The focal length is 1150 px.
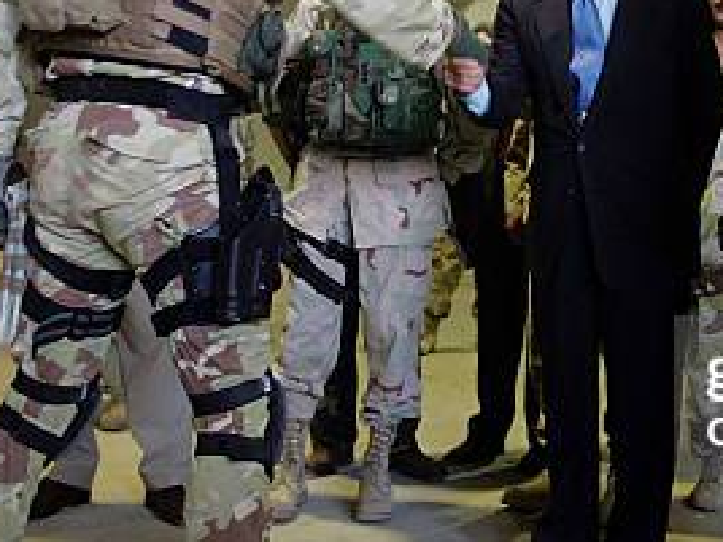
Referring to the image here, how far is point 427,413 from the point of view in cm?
502

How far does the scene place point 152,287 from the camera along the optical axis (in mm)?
2143

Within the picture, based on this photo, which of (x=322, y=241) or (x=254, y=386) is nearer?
(x=254, y=386)

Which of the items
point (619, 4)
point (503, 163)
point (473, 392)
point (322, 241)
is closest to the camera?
point (619, 4)

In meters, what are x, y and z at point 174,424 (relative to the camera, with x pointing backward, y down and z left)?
(-3.43, 0.43, 0.52)

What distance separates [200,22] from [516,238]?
90.0 inches

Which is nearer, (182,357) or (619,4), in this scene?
(182,357)

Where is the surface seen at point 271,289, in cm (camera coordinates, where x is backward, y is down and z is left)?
(-213, 3, 16)

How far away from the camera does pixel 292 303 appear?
3408 millimetres

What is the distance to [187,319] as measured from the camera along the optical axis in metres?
2.12

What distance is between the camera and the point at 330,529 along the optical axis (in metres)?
3.31

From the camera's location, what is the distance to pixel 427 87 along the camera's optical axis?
3303 mm

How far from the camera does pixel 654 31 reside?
106 inches

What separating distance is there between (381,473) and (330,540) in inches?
11.3

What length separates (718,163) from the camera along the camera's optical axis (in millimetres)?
2318

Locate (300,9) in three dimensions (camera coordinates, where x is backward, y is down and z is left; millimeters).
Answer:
(-3659, -825, 187)

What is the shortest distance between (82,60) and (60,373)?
0.57 meters

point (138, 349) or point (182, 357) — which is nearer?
point (182, 357)

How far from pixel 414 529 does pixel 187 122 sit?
166 centimetres

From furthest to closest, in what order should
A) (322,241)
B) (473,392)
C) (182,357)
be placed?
1. (473,392)
2. (322,241)
3. (182,357)

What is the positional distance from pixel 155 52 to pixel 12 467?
791 mm

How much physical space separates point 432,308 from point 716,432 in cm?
245

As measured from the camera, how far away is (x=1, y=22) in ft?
7.53
